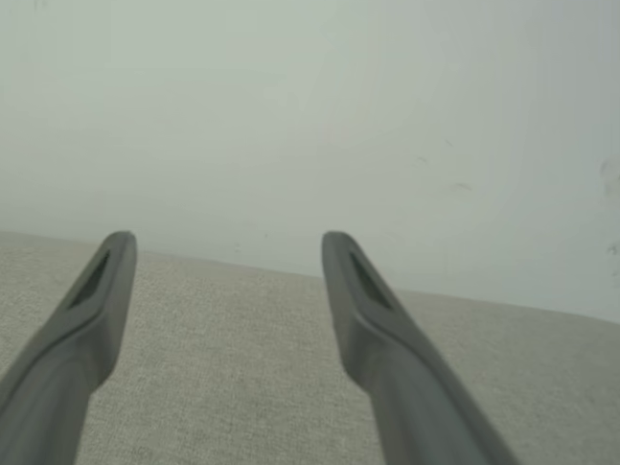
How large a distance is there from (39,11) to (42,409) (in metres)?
0.639

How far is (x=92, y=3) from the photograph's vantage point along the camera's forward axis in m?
0.530

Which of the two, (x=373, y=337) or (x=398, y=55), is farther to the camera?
(x=398, y=55)

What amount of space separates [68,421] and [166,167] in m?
0.574

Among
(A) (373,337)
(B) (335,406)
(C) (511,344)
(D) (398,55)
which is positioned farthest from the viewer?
(D) (398,55)

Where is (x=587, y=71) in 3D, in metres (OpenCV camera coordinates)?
(0.301, -0.177, 0.558)

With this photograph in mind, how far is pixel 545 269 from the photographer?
650 mm

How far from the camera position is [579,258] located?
0.642 m

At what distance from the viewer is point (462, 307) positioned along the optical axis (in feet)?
1.556

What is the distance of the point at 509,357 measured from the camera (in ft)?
1.328

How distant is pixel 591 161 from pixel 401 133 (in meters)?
0.217

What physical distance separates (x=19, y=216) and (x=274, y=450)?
575 millimetres

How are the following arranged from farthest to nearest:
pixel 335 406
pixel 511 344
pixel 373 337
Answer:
pixel 511 344, pixel 335 406, pixel 373 337

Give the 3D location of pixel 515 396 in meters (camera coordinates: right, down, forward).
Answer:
(0.142, 0.115, 0.359)

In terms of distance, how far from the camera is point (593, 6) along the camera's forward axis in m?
0.533

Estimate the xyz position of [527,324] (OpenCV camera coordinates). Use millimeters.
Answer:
(194, 83, 464)

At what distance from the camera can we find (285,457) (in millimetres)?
272

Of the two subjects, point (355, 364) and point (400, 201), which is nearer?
point (355, 364)

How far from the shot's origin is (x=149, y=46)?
54.9 cm

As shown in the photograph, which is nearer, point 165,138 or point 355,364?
point 355,364

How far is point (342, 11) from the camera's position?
536mm

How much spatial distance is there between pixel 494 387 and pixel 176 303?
0.252 meters

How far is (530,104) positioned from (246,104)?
32.5 centimetres
